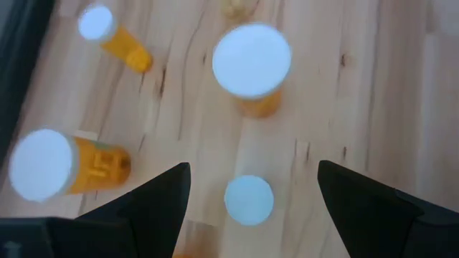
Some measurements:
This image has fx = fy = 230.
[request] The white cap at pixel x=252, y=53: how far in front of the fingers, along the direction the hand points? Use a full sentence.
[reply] Ignoring sideways offset, the white cap at pixel x=252, y=53 is ahead of the fingertips along the tool axis by 3.8 cm.
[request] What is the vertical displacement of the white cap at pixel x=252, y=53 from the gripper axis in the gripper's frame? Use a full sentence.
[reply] The up/down move of the end effector in its own frame that lines it up with the white cap at pixel x=252, y=53 is 5.2 cm up.
